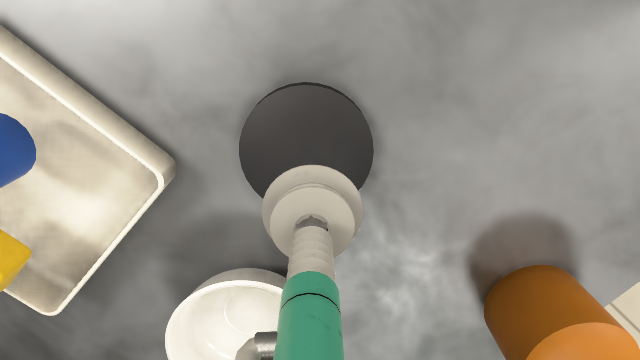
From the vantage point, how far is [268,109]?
243mm

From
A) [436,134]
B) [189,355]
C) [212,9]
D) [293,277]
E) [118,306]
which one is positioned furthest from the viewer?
[118,306]

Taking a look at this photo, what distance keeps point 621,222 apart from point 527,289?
79mm

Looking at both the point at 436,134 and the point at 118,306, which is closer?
the point at 436,134

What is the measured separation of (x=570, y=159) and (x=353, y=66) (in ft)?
0.492

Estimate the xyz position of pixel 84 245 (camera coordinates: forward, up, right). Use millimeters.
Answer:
(285, -44, -156)

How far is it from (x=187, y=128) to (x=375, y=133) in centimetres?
11.5

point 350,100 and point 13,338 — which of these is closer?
point 350,100

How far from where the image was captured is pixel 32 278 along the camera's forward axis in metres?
0.283

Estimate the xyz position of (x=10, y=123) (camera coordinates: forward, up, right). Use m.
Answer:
(0.222, 0.029, -0.160)

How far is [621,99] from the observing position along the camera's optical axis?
0.257 meters

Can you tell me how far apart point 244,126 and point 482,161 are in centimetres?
14.9

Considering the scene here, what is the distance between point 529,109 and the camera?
10.18 inches

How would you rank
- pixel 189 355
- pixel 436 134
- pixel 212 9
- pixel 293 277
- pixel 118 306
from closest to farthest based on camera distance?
pixel 293 277, pixel 212 9, pixel 436 134, pixel 189 355, pixel 118 306

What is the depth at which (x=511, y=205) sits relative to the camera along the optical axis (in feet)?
0.923

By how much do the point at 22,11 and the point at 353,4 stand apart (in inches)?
7.17

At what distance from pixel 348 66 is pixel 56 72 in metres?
0.163

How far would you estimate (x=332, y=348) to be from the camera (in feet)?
0.337

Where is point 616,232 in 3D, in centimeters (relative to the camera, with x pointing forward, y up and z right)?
(28.9, -3.5, 20.0)

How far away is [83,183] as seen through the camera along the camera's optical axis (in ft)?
0.883

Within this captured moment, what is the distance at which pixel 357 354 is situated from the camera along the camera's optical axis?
324 mm

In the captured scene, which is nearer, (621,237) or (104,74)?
(104,74)

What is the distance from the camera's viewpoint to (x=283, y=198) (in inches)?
6.79
